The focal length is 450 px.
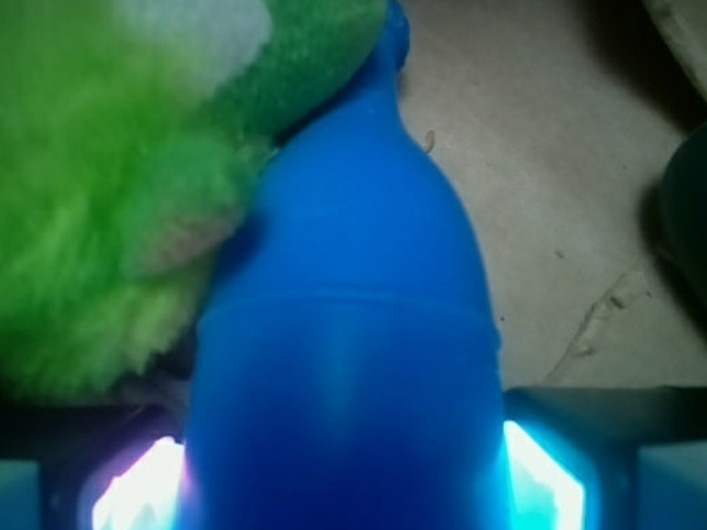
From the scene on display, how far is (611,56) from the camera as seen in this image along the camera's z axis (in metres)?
0.092

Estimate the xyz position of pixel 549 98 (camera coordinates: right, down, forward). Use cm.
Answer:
(3.8, -3.2, 8.8)

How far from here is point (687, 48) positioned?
77 millimetres

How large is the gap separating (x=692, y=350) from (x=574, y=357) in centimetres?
2.3

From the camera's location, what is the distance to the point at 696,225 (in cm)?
7.2

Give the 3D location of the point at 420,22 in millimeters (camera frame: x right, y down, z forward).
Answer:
(13, -47, 88)

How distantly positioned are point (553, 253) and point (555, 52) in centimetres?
4.1

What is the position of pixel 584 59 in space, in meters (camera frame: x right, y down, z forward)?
(0.046, -0.041, 0.091)

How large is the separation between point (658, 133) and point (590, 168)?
18 millimetres

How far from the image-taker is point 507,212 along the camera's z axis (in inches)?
3.26

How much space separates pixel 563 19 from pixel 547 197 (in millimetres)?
39

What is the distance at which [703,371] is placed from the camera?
8.0 centimetres

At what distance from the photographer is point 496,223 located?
0.082 meters

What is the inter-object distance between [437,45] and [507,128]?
2.1 centimetres

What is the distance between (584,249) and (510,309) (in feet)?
0.060

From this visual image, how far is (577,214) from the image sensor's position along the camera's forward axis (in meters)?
0.084

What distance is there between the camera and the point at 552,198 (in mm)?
84

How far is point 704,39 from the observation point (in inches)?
3.27
